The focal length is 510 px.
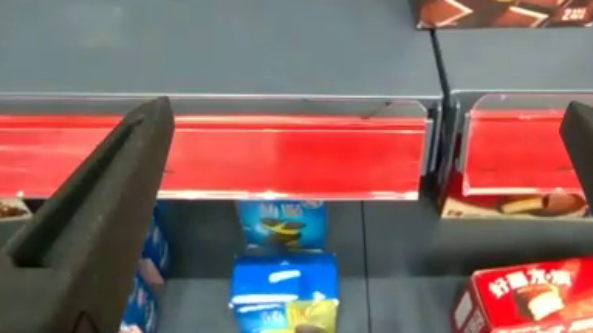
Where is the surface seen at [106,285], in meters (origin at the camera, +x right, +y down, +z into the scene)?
(-0.032, 0.020, 0.089)

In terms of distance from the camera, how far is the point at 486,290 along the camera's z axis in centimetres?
46.5

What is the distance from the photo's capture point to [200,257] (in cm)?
61.1

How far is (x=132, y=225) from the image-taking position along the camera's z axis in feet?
0.33

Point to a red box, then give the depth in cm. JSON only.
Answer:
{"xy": [541, 302], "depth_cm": 45.4}

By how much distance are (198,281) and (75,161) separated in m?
0.39

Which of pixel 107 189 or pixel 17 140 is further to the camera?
pixel 17 140

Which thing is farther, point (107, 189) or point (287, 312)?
point (287, 312)

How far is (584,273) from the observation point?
45.8 cm

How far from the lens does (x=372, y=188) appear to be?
230 millimetres

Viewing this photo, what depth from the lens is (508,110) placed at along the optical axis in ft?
0.68

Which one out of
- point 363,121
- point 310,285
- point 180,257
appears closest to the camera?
point 363,121

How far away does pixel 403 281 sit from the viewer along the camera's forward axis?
581mm

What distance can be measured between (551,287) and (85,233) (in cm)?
46.9

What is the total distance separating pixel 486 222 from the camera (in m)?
0.61

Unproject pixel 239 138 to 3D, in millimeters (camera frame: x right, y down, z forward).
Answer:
(-24, -12, 219)

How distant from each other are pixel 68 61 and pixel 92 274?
0.18 metres

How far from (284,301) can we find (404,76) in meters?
0.30
